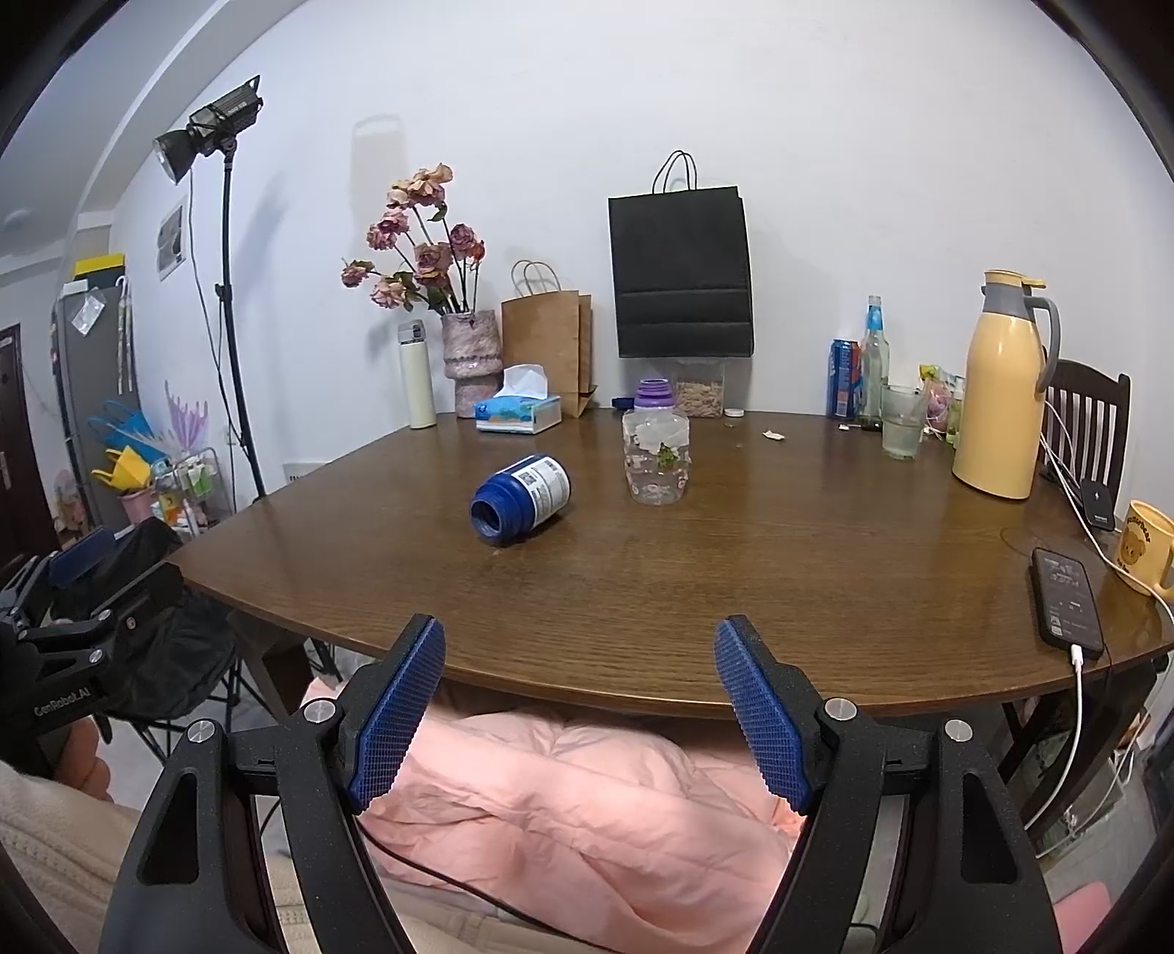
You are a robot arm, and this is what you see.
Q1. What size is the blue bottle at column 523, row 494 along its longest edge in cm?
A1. 10.5 cm.

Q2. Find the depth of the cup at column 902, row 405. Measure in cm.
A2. 54.9 cm.

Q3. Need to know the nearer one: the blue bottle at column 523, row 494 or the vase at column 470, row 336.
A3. The blue bottle.

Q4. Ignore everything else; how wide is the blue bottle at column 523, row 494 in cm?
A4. 6.0 cm.

